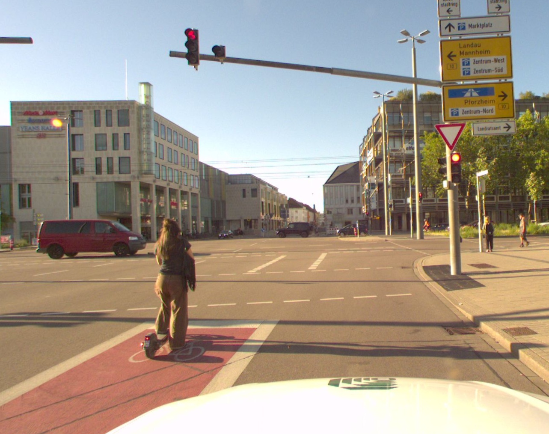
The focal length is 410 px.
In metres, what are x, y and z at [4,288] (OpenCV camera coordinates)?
(-6.44, 1.76, 11.81)

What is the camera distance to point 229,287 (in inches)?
404

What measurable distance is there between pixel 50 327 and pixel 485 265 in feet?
36.7

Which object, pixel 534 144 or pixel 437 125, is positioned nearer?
pixel 437 125

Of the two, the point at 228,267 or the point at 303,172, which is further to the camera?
the point at 303,172

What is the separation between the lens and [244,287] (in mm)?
10078

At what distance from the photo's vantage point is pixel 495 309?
6.11m

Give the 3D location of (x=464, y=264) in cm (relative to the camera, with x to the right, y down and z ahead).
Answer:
(622, 154, 1257)

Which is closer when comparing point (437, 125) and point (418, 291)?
point (418, 291)

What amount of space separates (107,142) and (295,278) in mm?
62560

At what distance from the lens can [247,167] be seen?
125 ft

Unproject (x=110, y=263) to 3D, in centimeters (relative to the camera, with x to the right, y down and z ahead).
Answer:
(-669, 196, 1942)

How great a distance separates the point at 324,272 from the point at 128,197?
6419 cm

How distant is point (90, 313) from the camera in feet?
26.2

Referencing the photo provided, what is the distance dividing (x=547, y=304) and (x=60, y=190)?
71312 millimetres

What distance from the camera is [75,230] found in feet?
82.4

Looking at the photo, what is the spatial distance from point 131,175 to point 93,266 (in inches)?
2029

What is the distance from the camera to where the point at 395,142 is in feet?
212

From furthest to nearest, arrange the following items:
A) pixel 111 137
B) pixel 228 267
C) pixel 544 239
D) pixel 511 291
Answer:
pixel 111 137, pixel 544 239, pixel 228 267, pixel 511 291

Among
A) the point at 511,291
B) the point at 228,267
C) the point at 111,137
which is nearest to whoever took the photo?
the point at 511,291

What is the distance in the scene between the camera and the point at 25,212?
68.7 m

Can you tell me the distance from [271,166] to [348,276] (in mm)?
27136

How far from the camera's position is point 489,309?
241 inches
